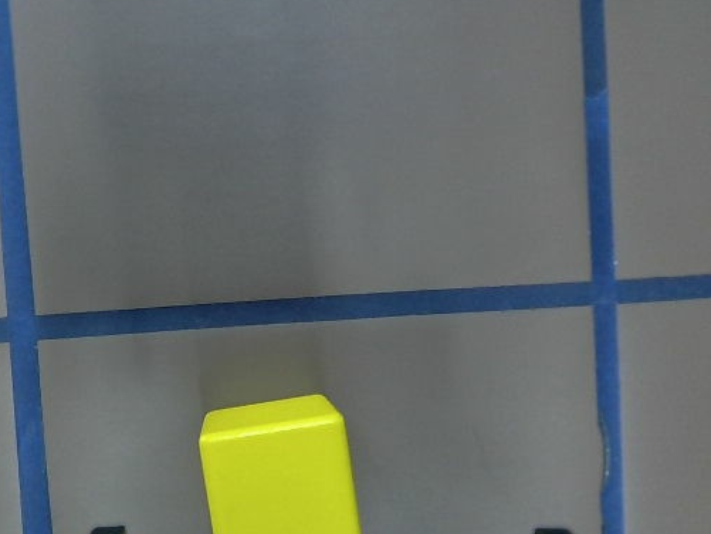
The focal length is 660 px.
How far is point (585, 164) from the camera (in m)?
0.270
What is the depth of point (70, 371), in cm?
26.4
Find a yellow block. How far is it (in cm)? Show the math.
Location: (277, 465)
Edge pixels: (208, 494), (351, 472)
Apparent span = sqrt((351 - 208)^2 + (494 - 472)^2) = 145 px
Physical span ≈ 4.9 cm
Distance from the camera = focal length * physical span / apparent span = 660 * 4.9 / 145 = 22.3 cm
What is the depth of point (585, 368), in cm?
27.4
